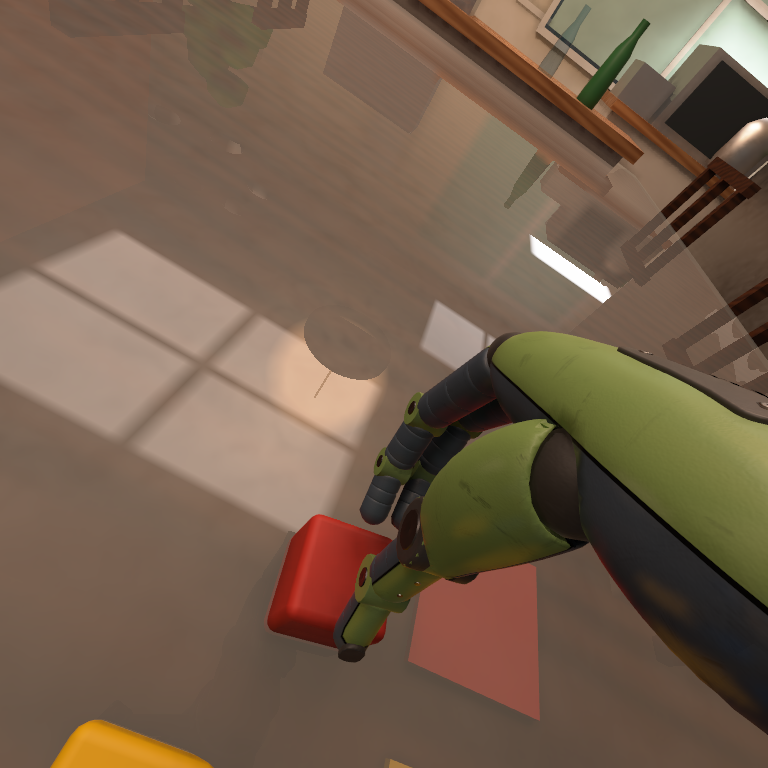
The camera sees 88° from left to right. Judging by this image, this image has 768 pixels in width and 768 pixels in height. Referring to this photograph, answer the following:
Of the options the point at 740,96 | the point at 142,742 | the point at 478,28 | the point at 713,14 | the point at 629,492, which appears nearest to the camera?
the point at 629,492

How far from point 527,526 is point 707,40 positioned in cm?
491.3

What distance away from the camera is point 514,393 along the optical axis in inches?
3.91

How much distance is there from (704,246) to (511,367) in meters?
2.684

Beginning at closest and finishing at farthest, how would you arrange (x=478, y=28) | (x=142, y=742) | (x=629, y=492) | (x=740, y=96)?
(x=629, y=492) → (x=142, y=742) → (x=478, y=28) → (x=740, y=96)

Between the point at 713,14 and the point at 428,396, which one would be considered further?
the point at 713,14

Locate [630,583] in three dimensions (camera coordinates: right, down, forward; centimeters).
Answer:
(3.6, 2.9, 5.8)

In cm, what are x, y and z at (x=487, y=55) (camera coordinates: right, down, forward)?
(48.1, -152.8, 183.9)

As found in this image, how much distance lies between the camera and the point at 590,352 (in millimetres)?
89

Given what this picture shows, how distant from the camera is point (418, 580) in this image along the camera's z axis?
0.124 metres

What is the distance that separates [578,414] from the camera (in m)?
0.075

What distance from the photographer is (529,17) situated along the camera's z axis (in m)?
3.379

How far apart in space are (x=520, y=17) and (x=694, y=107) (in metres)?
2.141

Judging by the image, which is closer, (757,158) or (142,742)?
(142,742)

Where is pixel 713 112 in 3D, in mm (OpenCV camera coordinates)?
(1770, -1459, 2124)

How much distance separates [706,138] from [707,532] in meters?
3.104

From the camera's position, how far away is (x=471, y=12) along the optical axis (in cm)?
181.0

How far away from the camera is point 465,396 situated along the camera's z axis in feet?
0.471

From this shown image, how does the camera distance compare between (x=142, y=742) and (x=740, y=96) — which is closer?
(x=142, y=742)

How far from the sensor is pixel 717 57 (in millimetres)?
2002

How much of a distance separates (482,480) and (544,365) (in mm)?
31

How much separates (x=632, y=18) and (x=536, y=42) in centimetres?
72.8

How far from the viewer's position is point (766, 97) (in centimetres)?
205.1
